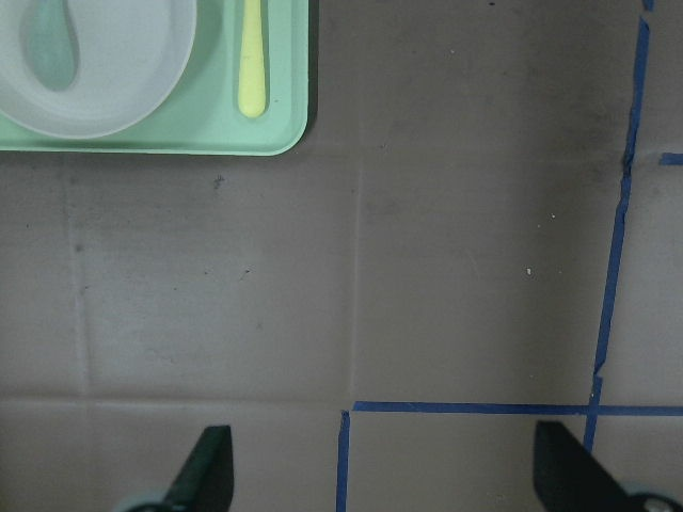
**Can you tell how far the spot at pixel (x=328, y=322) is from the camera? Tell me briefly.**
Approximately 453 millimetres.

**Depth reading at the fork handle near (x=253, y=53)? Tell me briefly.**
403 millimetres from the camera.

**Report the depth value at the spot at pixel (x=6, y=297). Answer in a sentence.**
I'd say 444 millimetres.

